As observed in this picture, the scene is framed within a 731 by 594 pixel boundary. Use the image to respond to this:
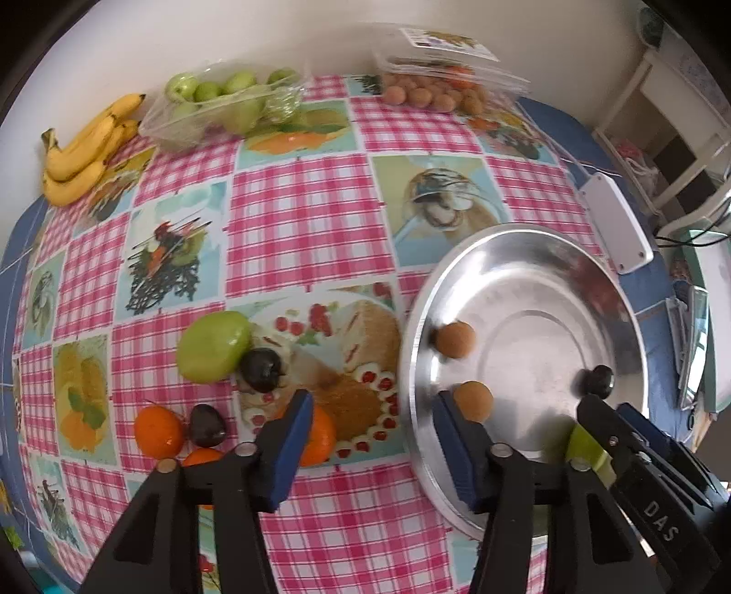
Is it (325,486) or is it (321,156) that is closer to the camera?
(325,486)

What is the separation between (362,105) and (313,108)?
0.058 m

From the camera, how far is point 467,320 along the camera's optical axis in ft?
0.627

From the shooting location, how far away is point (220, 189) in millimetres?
208

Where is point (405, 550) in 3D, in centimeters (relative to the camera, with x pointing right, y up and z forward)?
(2.4, -15.8, 14.5)

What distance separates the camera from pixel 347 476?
0.160m

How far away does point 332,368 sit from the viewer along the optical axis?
17.8cm

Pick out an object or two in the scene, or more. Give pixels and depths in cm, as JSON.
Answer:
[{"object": "glossy checked tablecloth", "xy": [297, 210], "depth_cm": 20.7}, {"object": "metal plate", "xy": [539, 274], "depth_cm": 20.4}, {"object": "dark plum", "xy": [262, 369], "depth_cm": 15.5}, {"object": "smooth green apple", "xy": [213, 347], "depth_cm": 14.4}]

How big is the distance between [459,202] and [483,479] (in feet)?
0.720

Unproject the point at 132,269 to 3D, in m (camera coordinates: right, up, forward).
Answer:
(-0.216, 0.047, 0.184)

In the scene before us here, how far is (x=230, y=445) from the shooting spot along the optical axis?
0.519 feet

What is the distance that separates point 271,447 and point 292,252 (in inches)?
5.97

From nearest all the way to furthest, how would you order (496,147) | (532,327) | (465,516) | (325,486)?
(465,516)
(325,486)
(532,327)
(496,147)

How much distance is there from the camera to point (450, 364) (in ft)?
0.598

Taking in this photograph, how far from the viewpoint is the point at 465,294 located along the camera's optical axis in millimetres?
192

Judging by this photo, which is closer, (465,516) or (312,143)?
(465,516)

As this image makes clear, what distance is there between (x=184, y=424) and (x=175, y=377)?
35mm

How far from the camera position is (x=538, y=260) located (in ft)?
0.652
